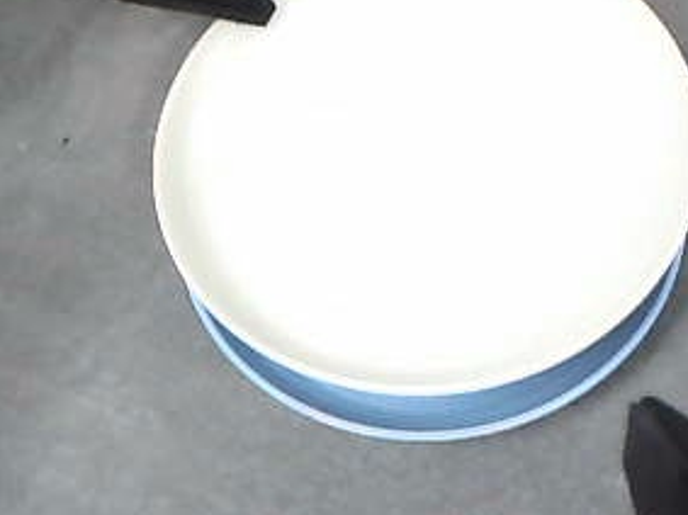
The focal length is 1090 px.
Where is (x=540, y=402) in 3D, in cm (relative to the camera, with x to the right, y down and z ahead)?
(7.0, 5.1, 39.8)

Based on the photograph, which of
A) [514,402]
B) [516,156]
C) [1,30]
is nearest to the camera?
[514,402]

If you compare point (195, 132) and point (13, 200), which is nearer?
point (195, 132)

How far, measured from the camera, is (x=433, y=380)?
38.7cm

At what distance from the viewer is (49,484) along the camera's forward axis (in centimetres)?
42.7

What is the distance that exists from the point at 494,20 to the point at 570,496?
0.611 feet

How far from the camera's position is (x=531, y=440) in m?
0.41

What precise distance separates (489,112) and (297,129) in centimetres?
7.7

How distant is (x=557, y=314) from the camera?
392 millimetres

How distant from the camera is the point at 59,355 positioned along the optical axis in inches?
17.75

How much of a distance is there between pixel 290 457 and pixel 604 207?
0.490 feet

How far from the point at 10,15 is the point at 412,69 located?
0.726 ft

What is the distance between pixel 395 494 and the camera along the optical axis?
408 millimetres

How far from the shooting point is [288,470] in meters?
0.42

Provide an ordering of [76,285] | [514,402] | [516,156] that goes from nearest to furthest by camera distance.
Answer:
[514,402] → [516,156] → [76,285]

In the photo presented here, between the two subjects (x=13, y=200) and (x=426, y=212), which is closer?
(x=426, y=212)

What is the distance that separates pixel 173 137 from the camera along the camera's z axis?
0.44 m

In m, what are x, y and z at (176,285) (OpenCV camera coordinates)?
(-0.070, 0.012, 0.458)

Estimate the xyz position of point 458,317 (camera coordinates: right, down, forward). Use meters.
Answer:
(0.041, 0.021, 0.400)

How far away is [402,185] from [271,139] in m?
0.06

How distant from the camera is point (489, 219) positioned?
416 mm

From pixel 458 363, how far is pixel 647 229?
3.26 inches

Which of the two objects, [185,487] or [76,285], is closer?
[185,487]
